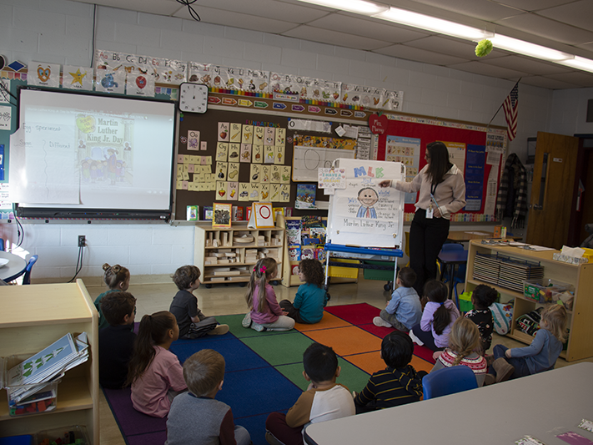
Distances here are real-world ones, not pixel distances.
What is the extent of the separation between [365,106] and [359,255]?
220 centimetres

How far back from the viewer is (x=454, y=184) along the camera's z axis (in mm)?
4716

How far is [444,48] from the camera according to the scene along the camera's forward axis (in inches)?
230

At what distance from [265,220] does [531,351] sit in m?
3.44

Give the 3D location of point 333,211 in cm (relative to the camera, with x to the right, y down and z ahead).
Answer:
(43, -13, 545)

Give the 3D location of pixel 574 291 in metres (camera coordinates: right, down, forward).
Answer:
(2.39, 0.60, 3.97)

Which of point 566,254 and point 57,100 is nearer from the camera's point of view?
point 566,254

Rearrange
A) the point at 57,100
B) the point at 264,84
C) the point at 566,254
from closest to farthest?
the point at 566,254 < the point at 57,100 < the point at 264,84

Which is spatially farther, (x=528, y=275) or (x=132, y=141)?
(x=132, y=141)

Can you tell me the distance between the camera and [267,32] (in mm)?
5616

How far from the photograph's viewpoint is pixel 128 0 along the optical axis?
4.64 m

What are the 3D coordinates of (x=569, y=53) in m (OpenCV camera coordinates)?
(3.25, -2.02, 5.50)

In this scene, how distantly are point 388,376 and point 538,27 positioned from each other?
4197mm

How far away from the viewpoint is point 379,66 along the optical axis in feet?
21.0

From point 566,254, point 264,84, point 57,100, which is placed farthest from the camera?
point 264,84

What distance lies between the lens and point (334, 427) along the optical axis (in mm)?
1478

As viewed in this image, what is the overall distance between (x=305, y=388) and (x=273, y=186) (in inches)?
126

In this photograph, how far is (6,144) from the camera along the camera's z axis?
4.63m

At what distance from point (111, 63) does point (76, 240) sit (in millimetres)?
1898

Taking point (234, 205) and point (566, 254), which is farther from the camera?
point (234, 205)

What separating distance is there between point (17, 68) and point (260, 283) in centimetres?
317

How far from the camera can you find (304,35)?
567 cm

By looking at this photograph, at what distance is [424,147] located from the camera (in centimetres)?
685
